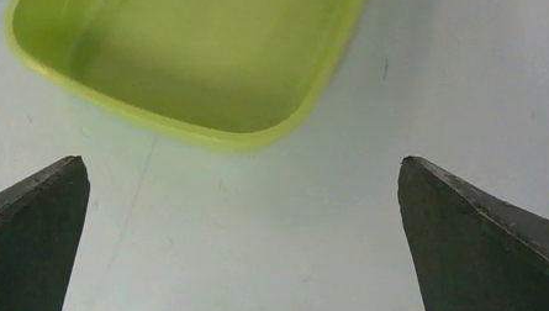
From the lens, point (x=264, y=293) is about 42.0 centimeters away.
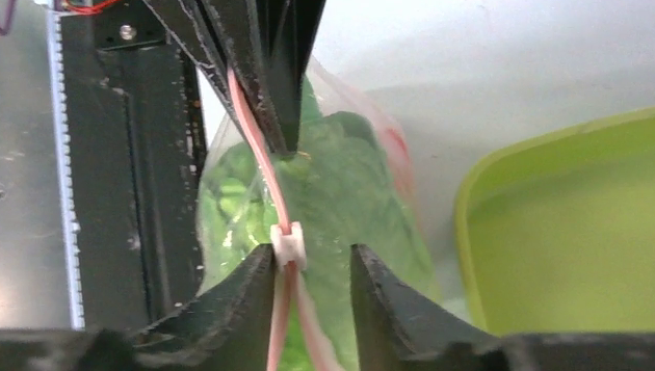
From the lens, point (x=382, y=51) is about 46.9 centimeters away.
